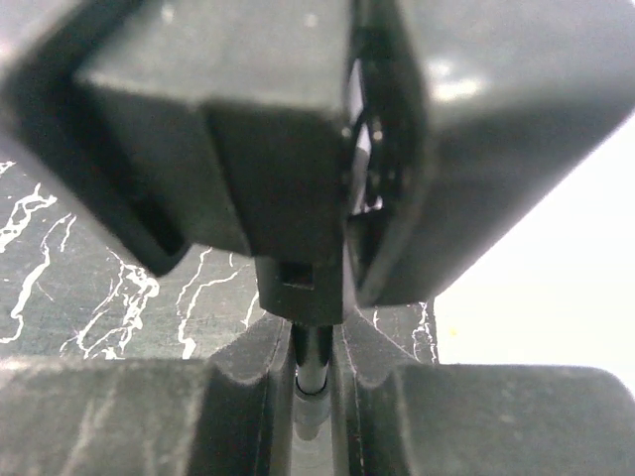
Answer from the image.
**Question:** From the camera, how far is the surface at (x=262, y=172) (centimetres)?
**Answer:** 4.2 centimetres.

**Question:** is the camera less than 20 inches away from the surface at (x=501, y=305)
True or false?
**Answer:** True.

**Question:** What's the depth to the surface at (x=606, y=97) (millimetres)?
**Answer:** 34 millimetres.

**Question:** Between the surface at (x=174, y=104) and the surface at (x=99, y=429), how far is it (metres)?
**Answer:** 0.028 metres.

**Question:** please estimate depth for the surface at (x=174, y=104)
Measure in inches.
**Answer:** 1.4 inches.

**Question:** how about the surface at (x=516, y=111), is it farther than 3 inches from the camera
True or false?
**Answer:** False.

